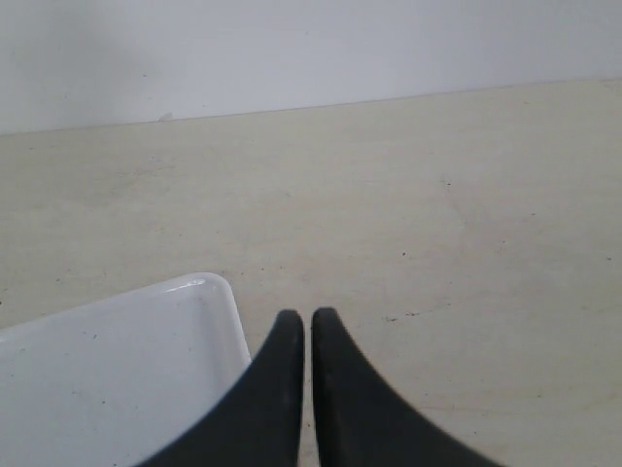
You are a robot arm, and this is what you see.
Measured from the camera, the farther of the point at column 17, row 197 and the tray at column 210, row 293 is the point at column 17, row 197.
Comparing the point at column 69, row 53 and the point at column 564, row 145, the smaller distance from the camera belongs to the point at column 564, row 145.
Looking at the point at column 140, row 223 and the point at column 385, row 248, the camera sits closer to the point at column 385, row 248.
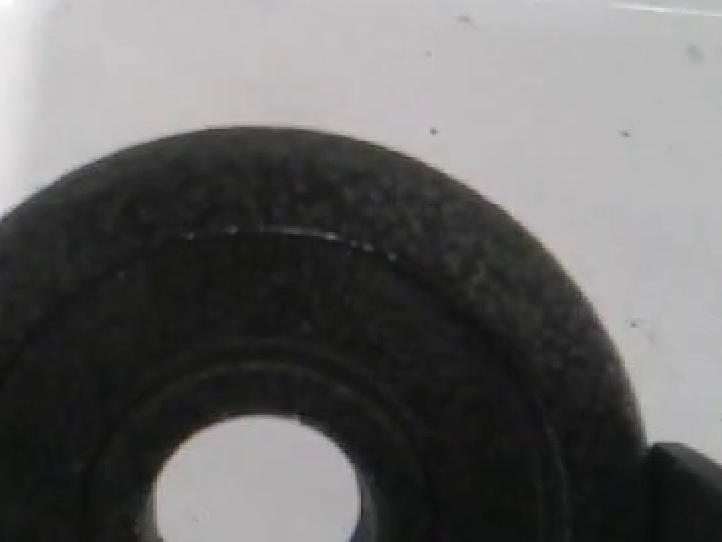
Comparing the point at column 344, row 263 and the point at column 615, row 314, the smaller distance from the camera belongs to the point at column 344, row 263.
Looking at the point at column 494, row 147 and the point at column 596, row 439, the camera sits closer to the point at column 596, row 439.
